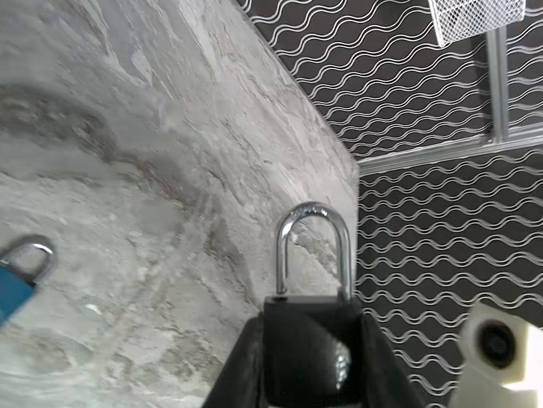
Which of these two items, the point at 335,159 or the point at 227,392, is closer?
the point at 227,392

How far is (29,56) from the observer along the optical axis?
0.27m

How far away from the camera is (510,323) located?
14.3 cm

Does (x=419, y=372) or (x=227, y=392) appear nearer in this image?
(x=227, y=392)

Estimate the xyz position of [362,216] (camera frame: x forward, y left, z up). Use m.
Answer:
(0.860, -0.285, -0.035)

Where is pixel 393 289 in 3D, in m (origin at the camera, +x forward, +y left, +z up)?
(0.723, -0.318, -0.204)

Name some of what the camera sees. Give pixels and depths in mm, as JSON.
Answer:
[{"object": "black padlock", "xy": [301, 343], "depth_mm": 89}]

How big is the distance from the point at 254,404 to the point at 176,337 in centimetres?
30.9

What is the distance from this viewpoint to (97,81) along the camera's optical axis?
314 mm

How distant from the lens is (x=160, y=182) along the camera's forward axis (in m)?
0.36

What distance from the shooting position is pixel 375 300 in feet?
2.44

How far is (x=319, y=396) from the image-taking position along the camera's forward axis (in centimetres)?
8.9

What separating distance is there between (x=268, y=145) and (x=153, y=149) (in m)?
0.21

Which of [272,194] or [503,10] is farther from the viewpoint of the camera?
[272,194]

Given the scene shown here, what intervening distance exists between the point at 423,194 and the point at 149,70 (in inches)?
28.13

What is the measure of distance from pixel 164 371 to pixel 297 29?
559mm

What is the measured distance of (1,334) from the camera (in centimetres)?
25.6

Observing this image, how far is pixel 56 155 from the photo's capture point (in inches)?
11.21
